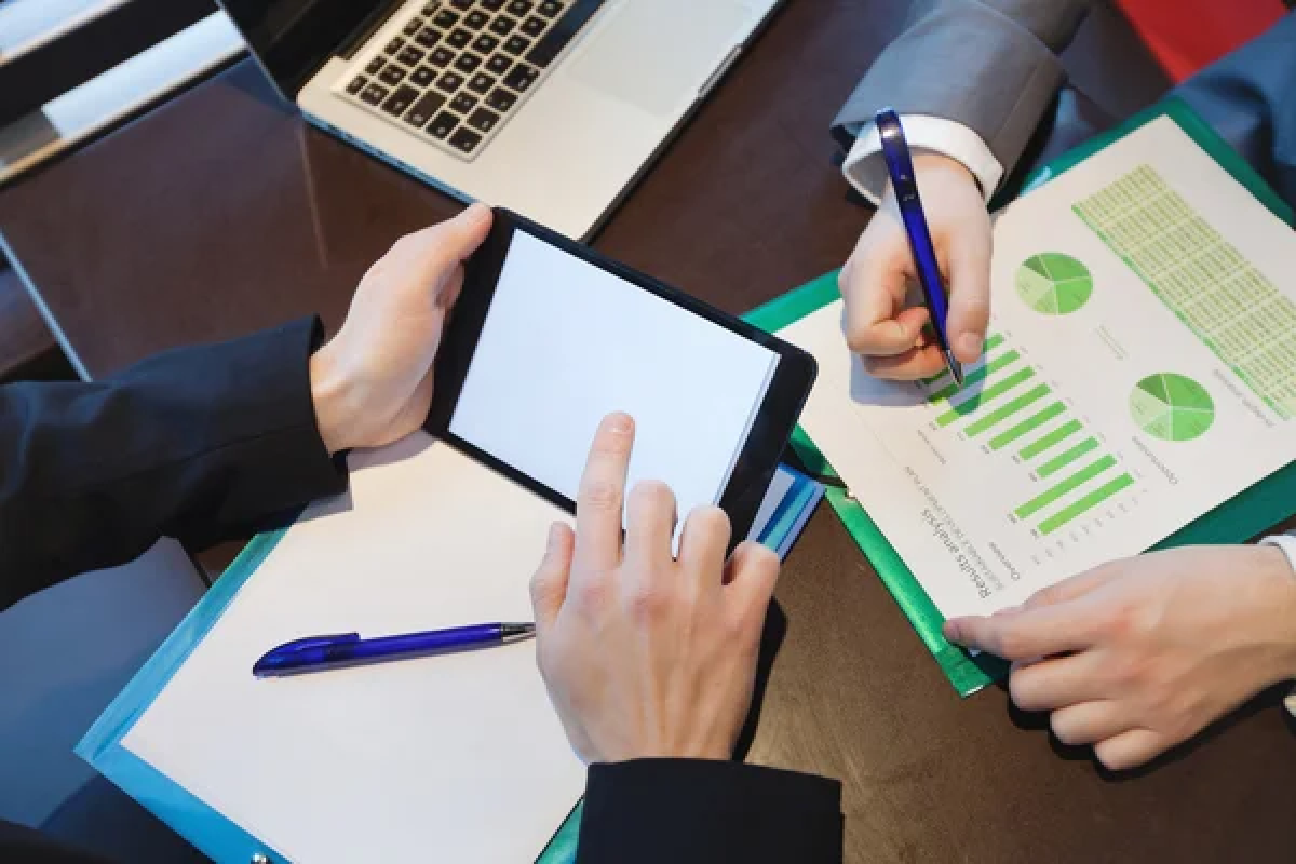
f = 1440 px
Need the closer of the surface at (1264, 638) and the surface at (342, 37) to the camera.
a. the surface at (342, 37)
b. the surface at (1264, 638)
b
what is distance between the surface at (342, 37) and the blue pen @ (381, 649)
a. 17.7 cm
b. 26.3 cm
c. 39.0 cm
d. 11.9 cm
c
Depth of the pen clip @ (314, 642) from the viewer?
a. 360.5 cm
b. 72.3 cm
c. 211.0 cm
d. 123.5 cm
b
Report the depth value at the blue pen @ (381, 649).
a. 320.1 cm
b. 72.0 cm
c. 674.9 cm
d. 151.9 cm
b
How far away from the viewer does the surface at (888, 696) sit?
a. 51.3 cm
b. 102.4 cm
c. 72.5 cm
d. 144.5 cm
c
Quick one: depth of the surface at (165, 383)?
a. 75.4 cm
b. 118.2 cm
a
